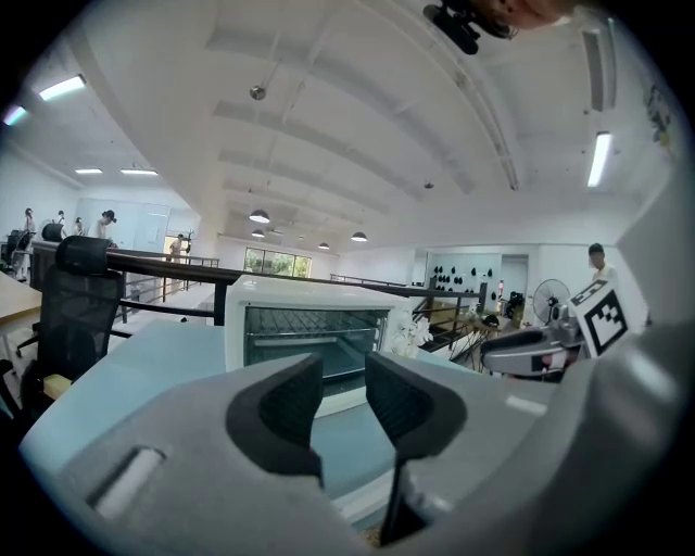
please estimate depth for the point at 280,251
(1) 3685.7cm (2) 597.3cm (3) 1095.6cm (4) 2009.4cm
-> (2) 597.3cm
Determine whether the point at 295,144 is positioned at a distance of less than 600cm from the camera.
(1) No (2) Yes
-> (2) Yes
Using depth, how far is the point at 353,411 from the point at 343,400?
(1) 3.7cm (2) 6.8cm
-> (1) 3.7cm
